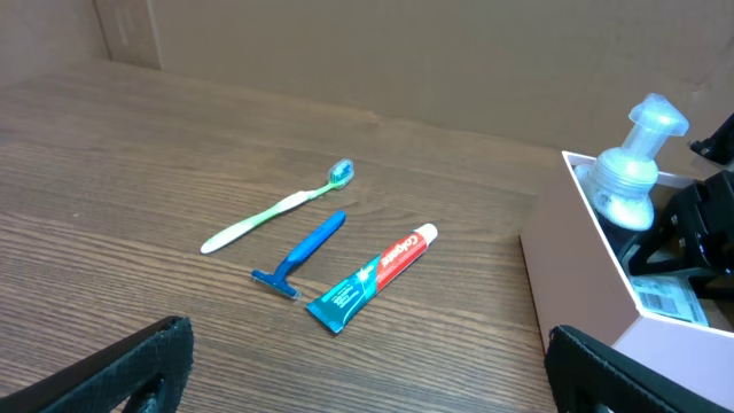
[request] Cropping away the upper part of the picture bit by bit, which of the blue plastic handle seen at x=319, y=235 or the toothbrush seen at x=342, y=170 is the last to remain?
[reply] the blue plastic handle
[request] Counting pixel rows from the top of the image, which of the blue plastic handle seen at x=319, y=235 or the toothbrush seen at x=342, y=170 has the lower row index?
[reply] the toothbrush
